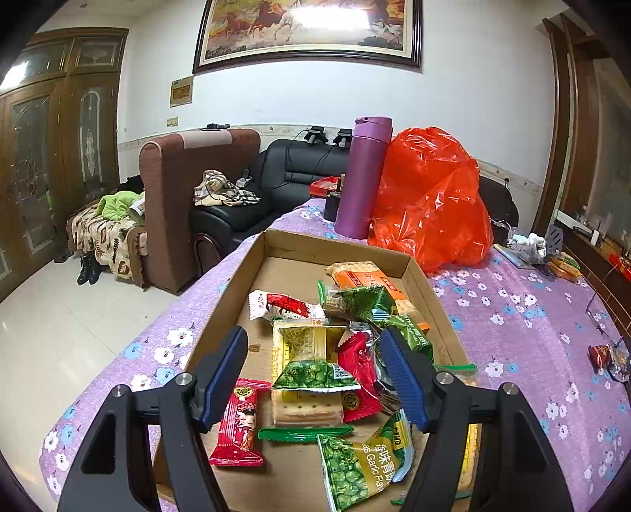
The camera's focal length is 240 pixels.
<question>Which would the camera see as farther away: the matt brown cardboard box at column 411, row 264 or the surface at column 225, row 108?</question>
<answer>the surface at column 225, row 108</answer>
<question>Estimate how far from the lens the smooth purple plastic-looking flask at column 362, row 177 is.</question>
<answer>about 384 mm</answer>
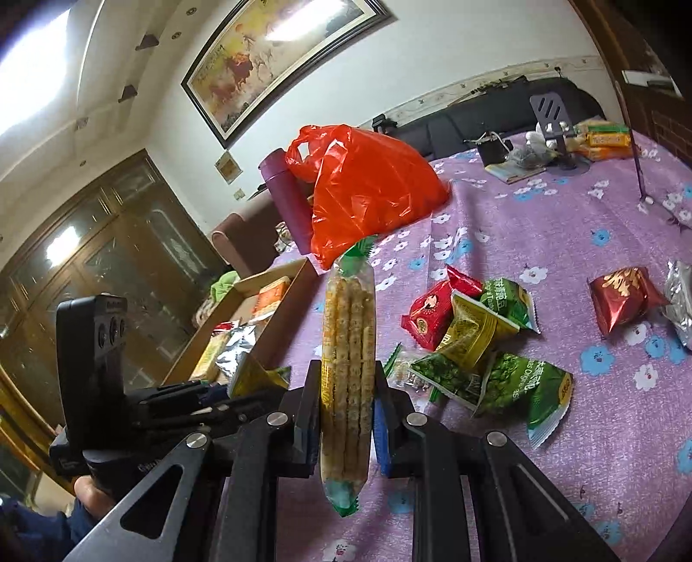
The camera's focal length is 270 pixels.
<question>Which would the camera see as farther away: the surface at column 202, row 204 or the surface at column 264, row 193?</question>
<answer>the surface at column 202, row 204</answer>
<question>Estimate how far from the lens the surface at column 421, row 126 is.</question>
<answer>about 1262 mm</answer>
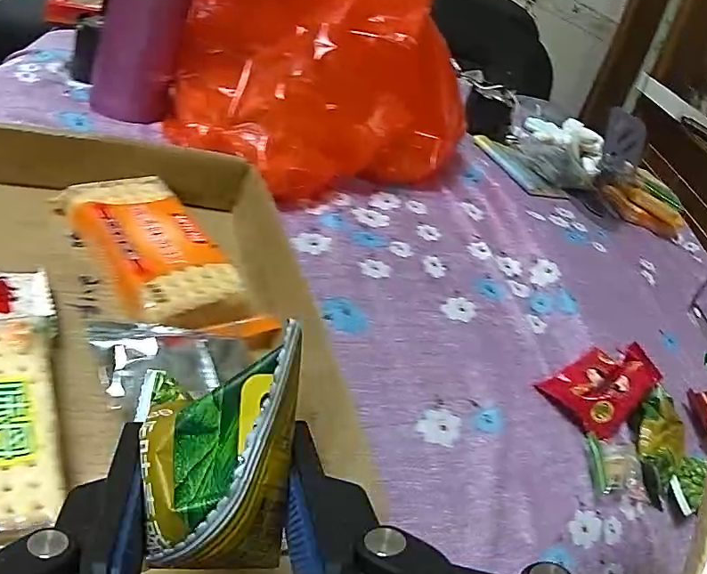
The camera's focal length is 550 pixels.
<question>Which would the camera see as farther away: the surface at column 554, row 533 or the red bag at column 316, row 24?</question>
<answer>the red bag at column 316, row 24</answer>
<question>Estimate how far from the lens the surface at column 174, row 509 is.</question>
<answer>about 94 mm</answer>
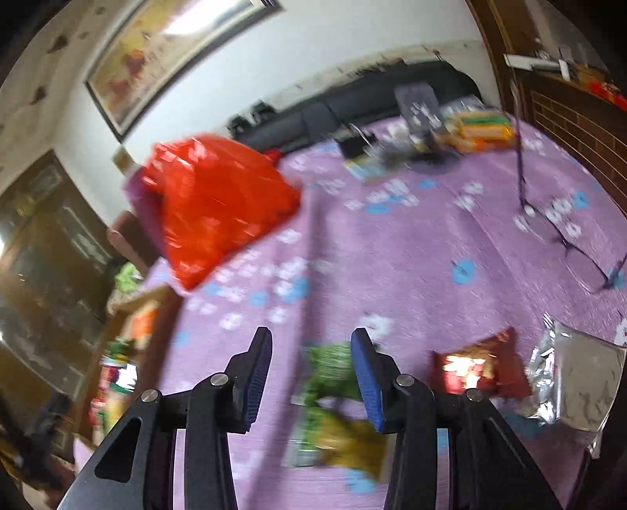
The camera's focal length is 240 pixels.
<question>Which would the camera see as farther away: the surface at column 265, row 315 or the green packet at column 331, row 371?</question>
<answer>the surface at column 265, row 315</answer>
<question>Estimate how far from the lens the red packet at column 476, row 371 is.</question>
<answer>about 102 mm</answer>
